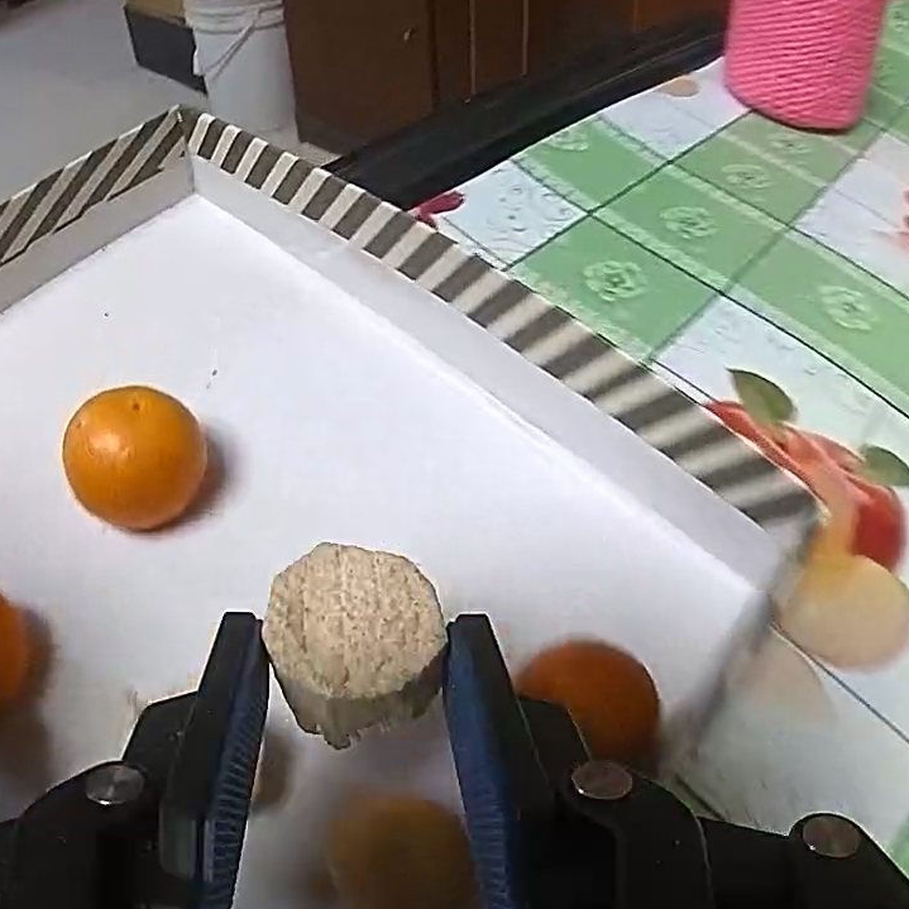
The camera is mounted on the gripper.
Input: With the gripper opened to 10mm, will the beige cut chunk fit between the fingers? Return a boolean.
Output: False
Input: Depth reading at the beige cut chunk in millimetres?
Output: 113mm
